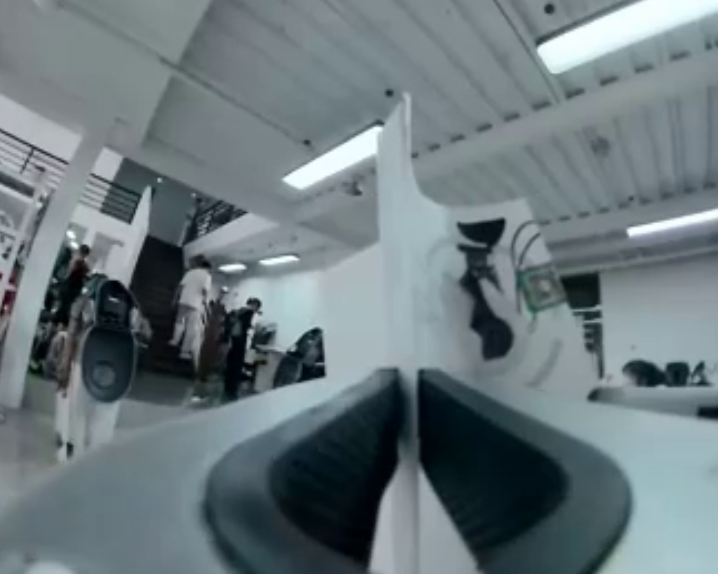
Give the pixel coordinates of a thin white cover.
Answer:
(416, 256)

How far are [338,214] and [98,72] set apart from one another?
3096 mm

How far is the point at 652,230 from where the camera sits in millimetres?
2662

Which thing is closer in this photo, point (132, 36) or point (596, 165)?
point (132, 36)

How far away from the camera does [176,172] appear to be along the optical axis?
135.04 inches

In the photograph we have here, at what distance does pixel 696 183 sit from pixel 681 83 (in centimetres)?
191.7

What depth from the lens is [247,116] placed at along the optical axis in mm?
2566

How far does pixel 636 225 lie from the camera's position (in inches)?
107.16

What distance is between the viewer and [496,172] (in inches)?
113.00

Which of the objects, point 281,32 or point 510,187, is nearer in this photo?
point 281,32

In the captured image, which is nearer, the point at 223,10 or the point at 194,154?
the point at 223,10

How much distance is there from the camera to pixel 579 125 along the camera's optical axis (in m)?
1.765

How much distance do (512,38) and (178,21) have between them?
1993 mm

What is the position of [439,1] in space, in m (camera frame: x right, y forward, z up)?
(0.389, 1.308, 1.466)

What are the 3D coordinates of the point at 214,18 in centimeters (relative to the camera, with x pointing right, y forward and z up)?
(-96.6, 161.4, 160.2)

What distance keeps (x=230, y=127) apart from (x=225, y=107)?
0.969 ft

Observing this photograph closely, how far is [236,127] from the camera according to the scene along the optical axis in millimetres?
2788

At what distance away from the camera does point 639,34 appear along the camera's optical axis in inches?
33.98
